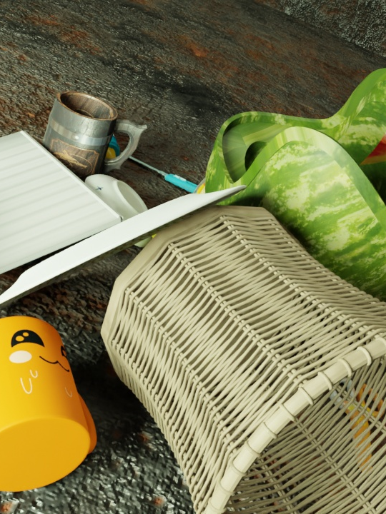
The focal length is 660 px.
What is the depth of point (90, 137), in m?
0.757
